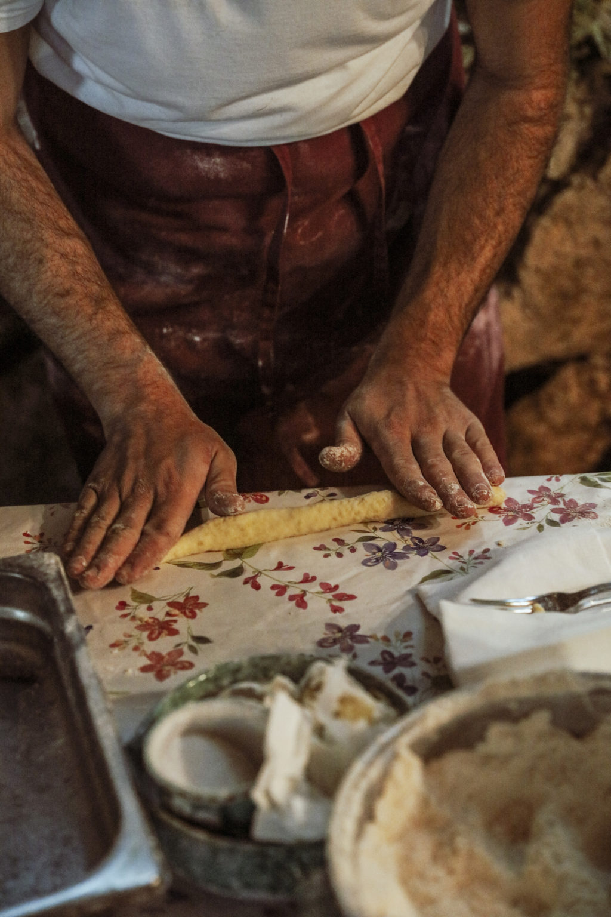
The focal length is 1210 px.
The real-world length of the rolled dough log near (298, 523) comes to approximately 12.4 inches.
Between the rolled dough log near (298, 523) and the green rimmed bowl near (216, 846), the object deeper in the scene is the rolled dough log.
